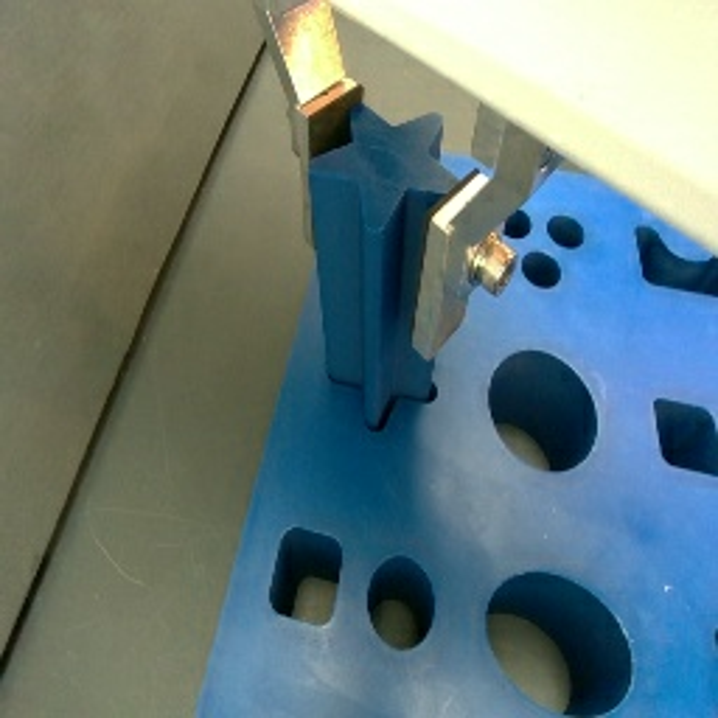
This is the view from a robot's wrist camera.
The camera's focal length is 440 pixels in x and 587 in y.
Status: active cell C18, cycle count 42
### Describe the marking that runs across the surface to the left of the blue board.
A dark, straight line runs diagonally across it.

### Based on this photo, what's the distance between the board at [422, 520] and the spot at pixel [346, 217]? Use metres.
0.088 m.

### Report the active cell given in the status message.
Cell C18

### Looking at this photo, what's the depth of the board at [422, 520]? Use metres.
0.164 m.

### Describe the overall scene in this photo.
Two metal gripper fingers hold a blue, star-ended peg upright in a matching opening in a blue board. The board has several other cutouts, including round and rounded rectangular ones. It rests on a dull grey-brown surface, and a pale panel covers the upper right corner.

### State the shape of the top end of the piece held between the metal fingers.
It is shaped like a star with pointed tips.

